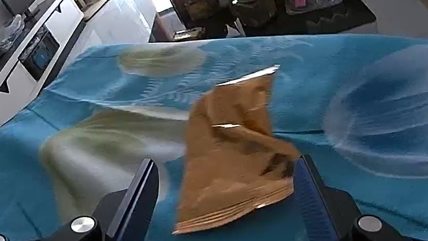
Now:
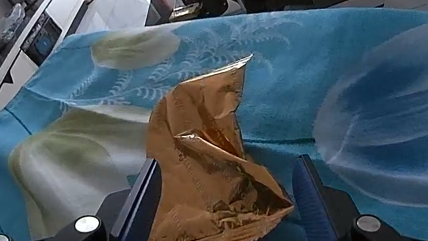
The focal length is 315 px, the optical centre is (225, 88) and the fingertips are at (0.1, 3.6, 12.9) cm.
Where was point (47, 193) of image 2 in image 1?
[86, 178]
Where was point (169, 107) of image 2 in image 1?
[209, 104]
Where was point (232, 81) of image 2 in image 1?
[265, 83]
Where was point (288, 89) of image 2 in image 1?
[303, 94]
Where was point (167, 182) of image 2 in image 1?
[206, 162]
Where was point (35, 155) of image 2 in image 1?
[69, 147]
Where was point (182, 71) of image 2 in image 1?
[210, 79]
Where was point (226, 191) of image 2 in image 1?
[258, 166]
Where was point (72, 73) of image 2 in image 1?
[99, 79]
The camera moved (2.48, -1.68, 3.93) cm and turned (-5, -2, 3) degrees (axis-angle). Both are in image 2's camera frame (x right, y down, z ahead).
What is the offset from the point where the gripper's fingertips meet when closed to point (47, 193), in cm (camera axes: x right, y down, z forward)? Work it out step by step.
Match in image 1: (86, 178)
Lens distortion: too large to triangulate
Estimated depth: about 17.4 cm
Right of the camera: about -11.7 cm
Down from the camera: about 6.9 cm
From the fingertips = (right, down, depth) - fingertips = (-11.7, 6.9, 17.4) - (0.1, 3.6, 12.9) = (-11.8, 3.3, 4.5) cm
Between the fingers? no
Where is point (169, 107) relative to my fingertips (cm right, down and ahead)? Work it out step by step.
Match in image 1: (209, 104)
Lens distortion: small
Corrected for the turn = (209, 104) rotated by (5, 2, -3) degrees = (220, 77)
Parallax in x = 220 - 169 = 51 px
Pixels from centre = 220 - 225 = -5 px
Depth = (focal length * move right - pixels from centre * move ahead) / parallax = (315 * 2.48 - (-5) * 3.93) / 51 = (781.2 - (-19.65)) / 51 = 800.85 / 51 = 15.7 cm
Right of the camera = (x - centre x) * depth / focal length = (169 - 225) * 15.7 / 315 = -2.8 cm
Down from the camera = (y - centre y) * depth / focal length = (107 - 88) * 15.7 / 315 = 0.9 cm
From the fingertips = (right, down, depth) - fingertips = (-2.8, 0.9, 15.7) - (0.1, 3.6, 12.9) = (-2.9, -2.7, 2.8) cm
Between the fingers? no
